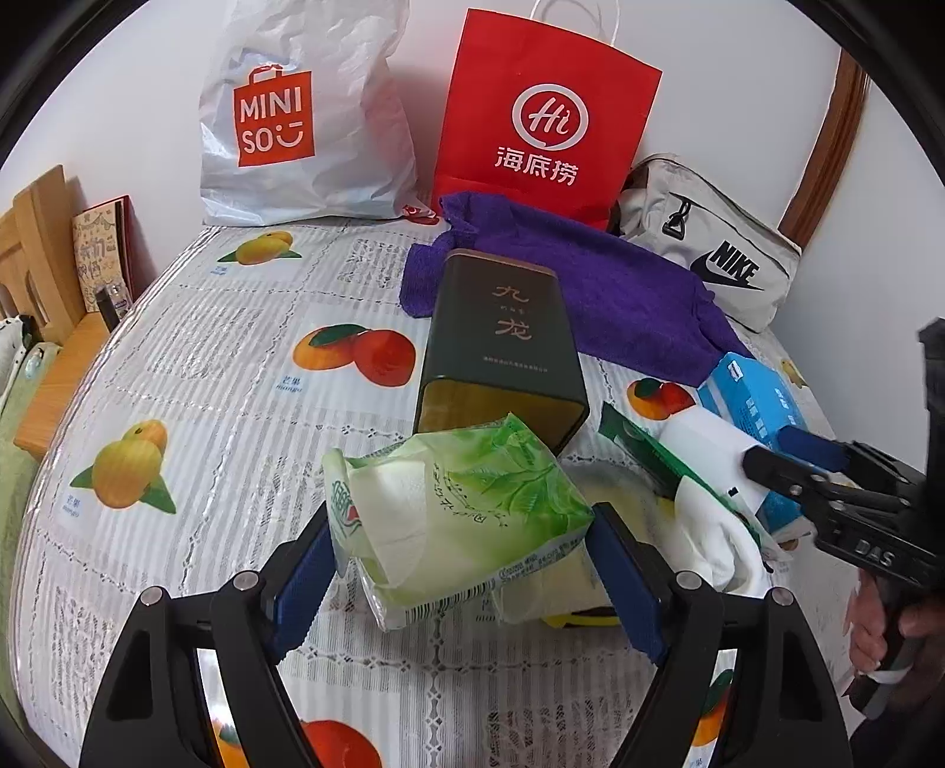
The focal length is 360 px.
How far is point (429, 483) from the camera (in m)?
0.105
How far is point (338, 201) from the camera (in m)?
0.307
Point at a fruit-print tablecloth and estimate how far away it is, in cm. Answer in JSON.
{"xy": [207, 367], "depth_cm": 19.9}
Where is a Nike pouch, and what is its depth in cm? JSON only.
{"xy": [709, 249], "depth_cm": 38.0}
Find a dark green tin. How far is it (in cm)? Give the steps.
Position in the image: (502, 355)
Endpoints: (428, 338), (579, 363)
Apparent span = sqrt((579 - 428)^2 + (363 - 338)^2) = 153 px
True span: about 7.6 cm
Depth = focal length * true span / apparent span = 360 * 7.6 / 153 = 17.9 cm
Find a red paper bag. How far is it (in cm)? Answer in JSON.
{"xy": [544, 113], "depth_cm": 29.1}
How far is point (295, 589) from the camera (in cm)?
6.9
